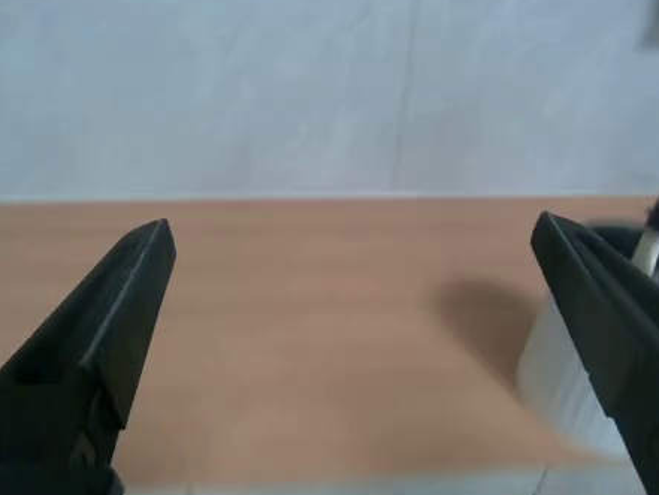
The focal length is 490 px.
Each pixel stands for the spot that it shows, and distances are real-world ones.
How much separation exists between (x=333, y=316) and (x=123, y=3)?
0.594 m

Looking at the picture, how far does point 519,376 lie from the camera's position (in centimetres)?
54.4

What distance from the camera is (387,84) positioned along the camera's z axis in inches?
34.24

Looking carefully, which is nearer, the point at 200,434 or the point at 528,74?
the point at 200,434

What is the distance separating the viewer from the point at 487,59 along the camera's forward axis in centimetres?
86.1

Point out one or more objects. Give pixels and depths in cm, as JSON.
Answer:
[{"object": "holder", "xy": [559, 380], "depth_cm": 48.4}]

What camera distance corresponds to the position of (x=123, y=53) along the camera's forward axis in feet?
2.625

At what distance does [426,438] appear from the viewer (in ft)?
1.659

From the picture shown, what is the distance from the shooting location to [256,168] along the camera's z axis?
93.9cm

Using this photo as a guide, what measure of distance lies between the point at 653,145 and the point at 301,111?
28.67 inches

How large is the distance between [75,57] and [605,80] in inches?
37.26

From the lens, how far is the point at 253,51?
81.8 cm

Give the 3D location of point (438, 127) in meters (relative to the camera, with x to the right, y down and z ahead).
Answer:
(0.208, -0.227, 0.928)

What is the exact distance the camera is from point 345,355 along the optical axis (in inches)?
23.61

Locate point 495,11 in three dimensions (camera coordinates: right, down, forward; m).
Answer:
(0.280, -0.397, 0.817)

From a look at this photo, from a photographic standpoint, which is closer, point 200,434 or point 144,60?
point 200,434

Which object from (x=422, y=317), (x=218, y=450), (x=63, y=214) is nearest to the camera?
(x=218, y=450)

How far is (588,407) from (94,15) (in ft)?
2.869
